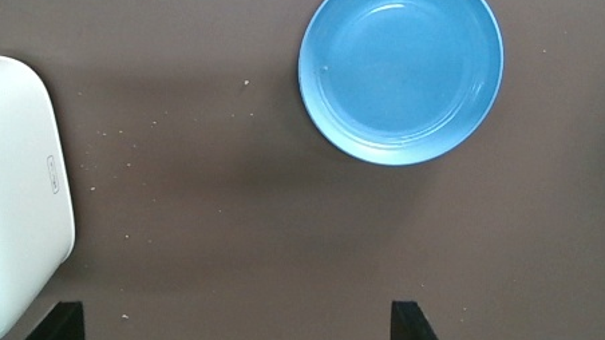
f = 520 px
If the round blue plate @ (402, 62) gets towed away from the middle of the image, which side goes last, left or right? Left
Suppose a robot drags the round blue plate @ (402, 62) a little to the left. Relative to the image, is that toward the centre or away from the centre? Toward the centre
